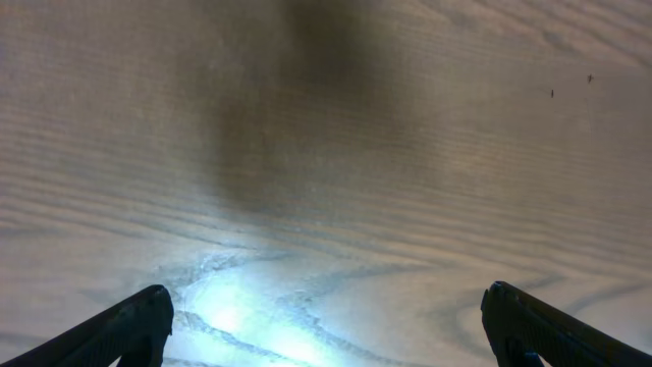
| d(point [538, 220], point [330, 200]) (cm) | 16.8 |
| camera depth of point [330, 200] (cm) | 23.1 |
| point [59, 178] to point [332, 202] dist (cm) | 17.2 |
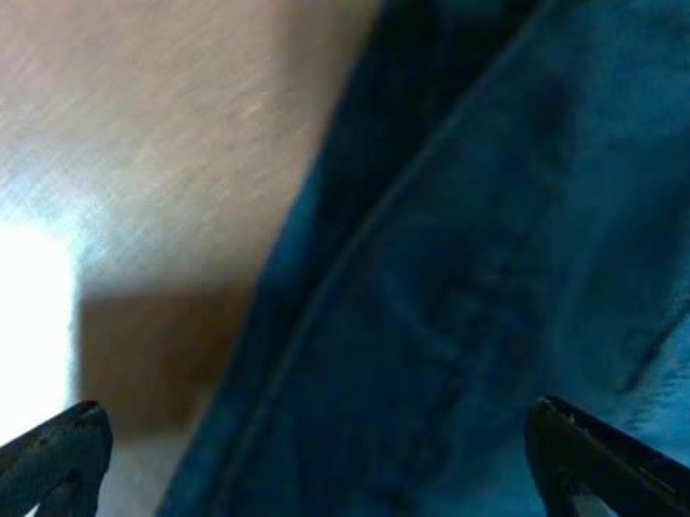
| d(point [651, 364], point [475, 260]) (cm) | 7.4 |
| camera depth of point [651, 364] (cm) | 15.5 |
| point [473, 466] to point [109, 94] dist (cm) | 13.9 |
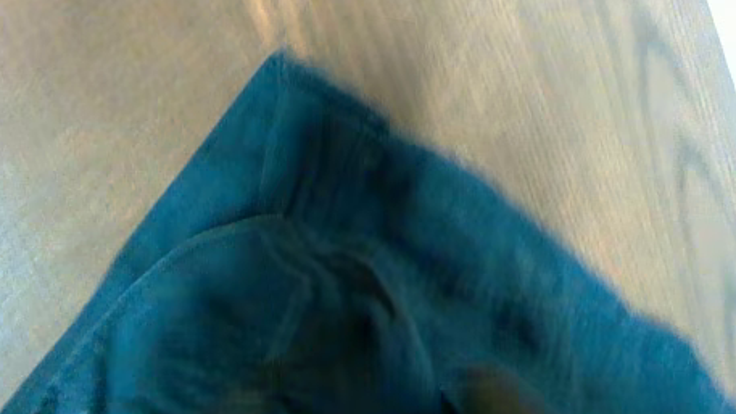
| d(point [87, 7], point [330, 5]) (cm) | 9.4 |
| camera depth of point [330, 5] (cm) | 22.3 |
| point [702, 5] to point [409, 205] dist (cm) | 30.8 |
